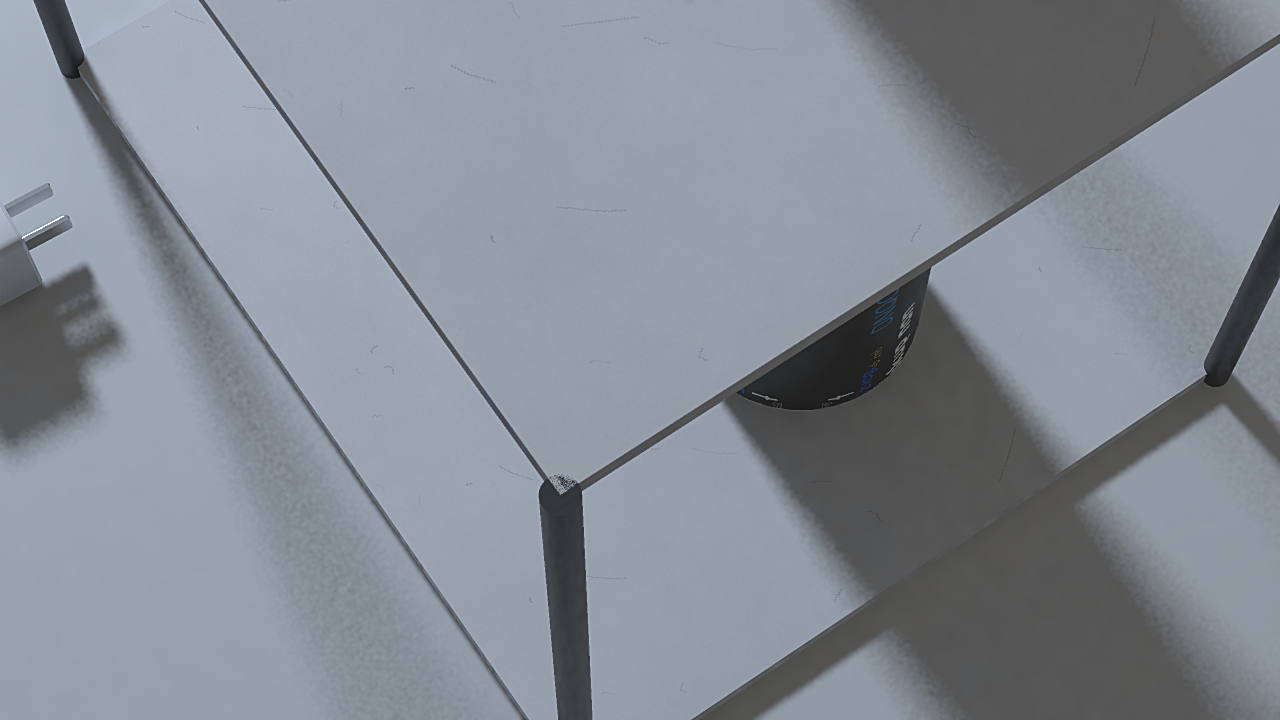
pixel [1251, 35] ↔ pixel [172, 203] distance (mm): 380
pixel [172, 203] observed depth (mm): 881
estimated depth of pixel [1120, 205] (mm): 888
viewer distance to pixel [1251, 35] (mm): 623
pixel [634, 686] depth (from camera) (mm): 822
pixel [822, 629] camera depth (mm): 829
range to pixel [653, 552] (mm): 838
